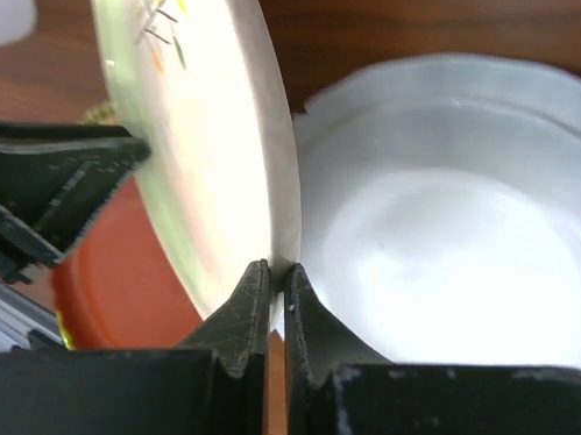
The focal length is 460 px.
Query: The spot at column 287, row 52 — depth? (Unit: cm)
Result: 24.4 cm
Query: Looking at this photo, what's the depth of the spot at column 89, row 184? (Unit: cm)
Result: 23.9 cm
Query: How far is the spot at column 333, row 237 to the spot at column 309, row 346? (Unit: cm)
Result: 15.3 cm
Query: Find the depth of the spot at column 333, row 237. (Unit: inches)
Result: 9.1 in
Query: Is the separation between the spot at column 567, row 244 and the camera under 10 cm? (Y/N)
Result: N
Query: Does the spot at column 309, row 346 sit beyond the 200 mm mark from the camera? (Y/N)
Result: N
